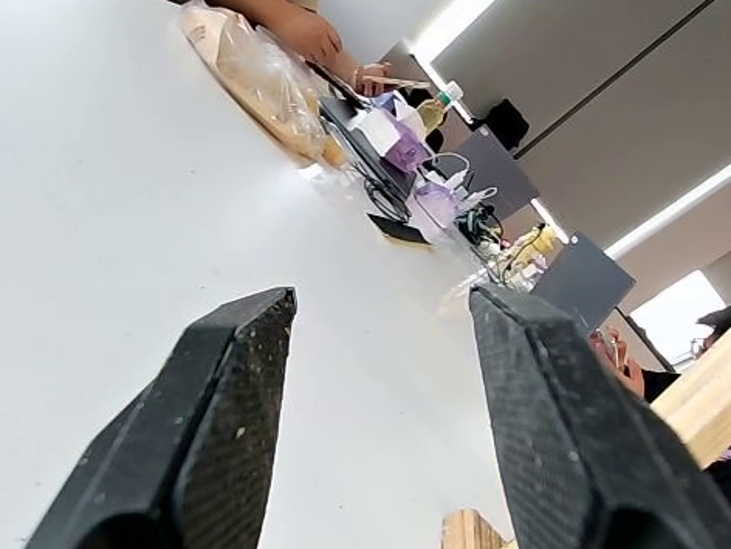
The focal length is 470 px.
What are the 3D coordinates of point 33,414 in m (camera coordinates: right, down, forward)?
(-0.111, 0.047, 0.160)

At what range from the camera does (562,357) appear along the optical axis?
0.07m

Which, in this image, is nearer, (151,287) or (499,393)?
(499,393)

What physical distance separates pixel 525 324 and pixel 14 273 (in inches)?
7.85

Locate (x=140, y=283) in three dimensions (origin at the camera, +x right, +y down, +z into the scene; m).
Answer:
(-0.112, 0.004, 0.236)

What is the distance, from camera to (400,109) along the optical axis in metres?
0.90

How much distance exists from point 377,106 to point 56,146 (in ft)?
2.42

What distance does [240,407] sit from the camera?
2.71 inches

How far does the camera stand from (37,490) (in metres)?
0.15

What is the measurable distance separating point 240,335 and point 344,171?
0.67 metres

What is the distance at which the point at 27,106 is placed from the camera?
25.5cm

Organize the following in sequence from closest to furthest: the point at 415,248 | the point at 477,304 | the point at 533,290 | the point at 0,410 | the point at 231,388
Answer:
the point at 231,388 → the point at 477,304 → the point at 0,410 → the point at 415,248 → the point at 533,290

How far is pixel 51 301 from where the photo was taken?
19.2cm

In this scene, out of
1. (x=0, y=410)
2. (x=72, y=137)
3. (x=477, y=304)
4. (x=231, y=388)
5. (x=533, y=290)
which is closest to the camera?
(x=231, y=388)

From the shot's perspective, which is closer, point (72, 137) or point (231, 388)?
point (231, 388)

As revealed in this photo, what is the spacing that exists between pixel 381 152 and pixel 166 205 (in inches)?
24.66

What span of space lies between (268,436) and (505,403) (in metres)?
0.04

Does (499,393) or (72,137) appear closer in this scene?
(499,393)

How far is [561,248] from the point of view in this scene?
1.10 metres

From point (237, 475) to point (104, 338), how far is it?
16.2 cm

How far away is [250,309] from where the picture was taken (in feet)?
0.27

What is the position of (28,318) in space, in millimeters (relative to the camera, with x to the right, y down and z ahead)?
(-127, 17, 180)

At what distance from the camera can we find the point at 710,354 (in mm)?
251
